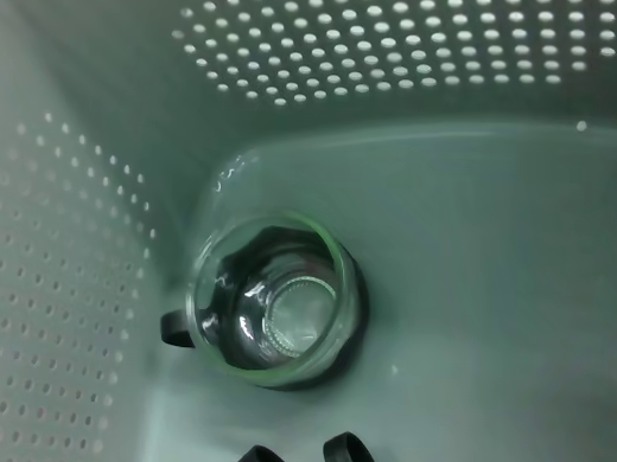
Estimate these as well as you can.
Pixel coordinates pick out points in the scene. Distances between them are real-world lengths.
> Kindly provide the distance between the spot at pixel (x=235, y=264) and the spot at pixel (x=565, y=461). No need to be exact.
156 mm
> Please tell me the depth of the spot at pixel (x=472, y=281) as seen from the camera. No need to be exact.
311 mm
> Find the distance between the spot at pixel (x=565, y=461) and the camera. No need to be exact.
276 mm
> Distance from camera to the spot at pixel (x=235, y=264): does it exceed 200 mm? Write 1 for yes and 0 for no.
1
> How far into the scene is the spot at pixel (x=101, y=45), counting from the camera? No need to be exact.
290 mm
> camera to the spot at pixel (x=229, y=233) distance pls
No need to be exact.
322 mm
